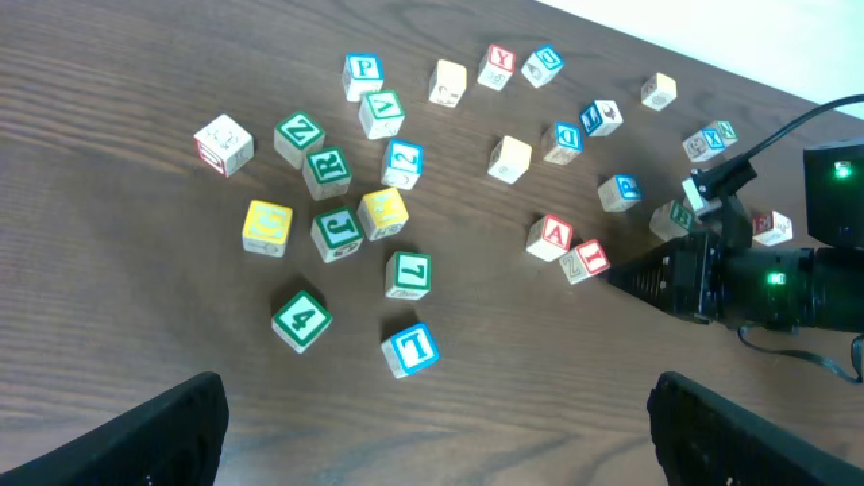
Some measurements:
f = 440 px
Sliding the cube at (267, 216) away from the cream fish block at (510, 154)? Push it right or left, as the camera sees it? Left
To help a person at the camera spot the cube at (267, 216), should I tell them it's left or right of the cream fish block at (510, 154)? Left
